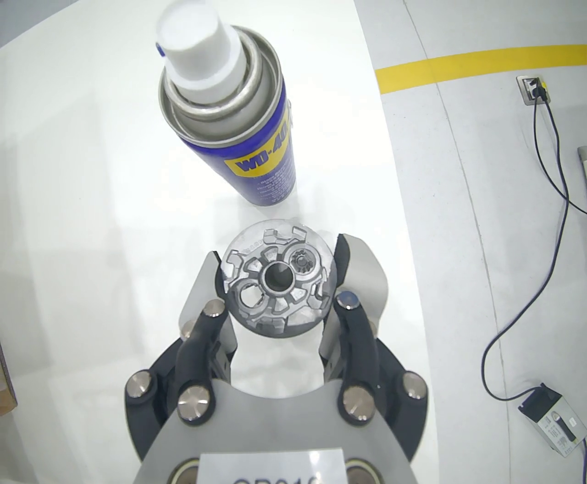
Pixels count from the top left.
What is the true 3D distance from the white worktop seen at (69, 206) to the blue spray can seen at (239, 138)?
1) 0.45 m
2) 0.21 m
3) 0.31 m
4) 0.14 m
2)
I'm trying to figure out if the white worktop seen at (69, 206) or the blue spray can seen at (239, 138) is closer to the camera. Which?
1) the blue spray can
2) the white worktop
1)
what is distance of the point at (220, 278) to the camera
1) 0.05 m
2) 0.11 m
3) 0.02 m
2)
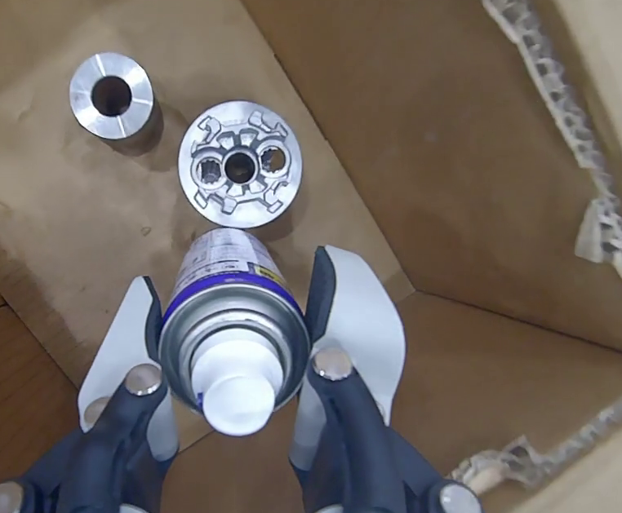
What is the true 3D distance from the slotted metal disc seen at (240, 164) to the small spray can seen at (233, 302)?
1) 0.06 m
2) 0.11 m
2)
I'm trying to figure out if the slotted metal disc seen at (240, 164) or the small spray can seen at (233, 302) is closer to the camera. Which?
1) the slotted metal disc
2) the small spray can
2)
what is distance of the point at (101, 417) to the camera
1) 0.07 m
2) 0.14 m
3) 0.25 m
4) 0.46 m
1)
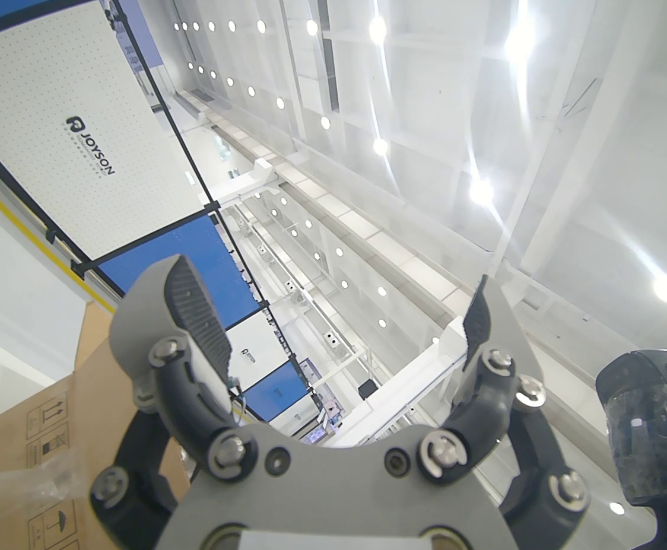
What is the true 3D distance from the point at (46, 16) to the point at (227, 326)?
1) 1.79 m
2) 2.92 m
2)
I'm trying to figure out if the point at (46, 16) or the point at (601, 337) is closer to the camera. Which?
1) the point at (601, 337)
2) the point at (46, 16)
2)
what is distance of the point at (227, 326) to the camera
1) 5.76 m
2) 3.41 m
2)
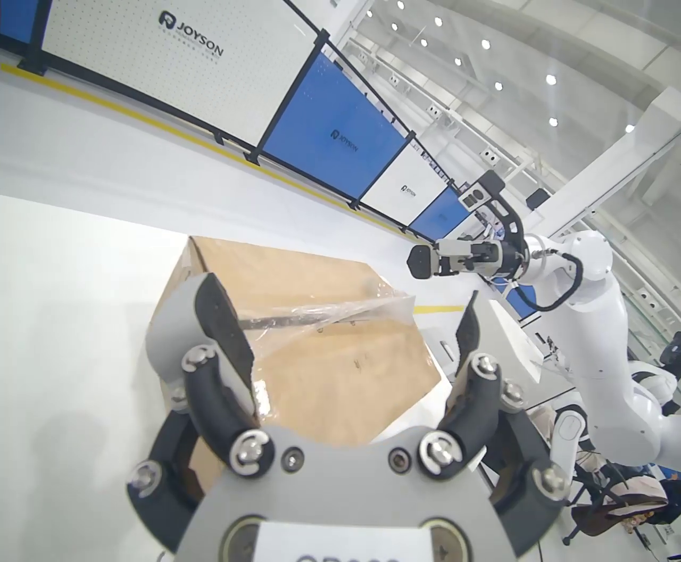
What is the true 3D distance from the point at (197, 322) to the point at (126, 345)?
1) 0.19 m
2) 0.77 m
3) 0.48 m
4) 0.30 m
4)
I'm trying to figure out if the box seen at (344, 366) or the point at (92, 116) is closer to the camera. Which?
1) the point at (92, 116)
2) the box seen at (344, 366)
2)
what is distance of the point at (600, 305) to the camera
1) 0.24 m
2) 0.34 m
2)
